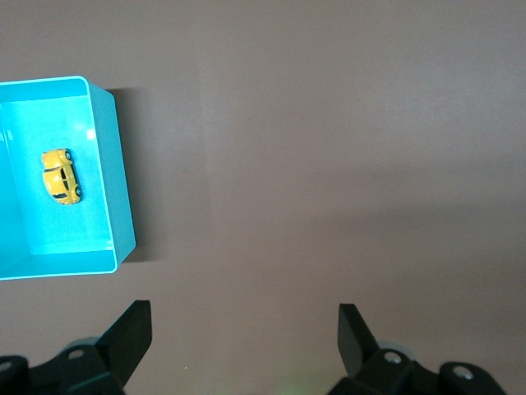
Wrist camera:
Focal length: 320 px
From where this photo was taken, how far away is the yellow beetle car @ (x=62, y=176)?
Close to 58.1 cm.
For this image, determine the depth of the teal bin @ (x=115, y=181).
Close to 56.1 cm.
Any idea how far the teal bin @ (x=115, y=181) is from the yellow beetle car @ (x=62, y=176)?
Around 11.1 cm, point to point.
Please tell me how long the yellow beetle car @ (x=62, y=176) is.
10.1 cm or so.
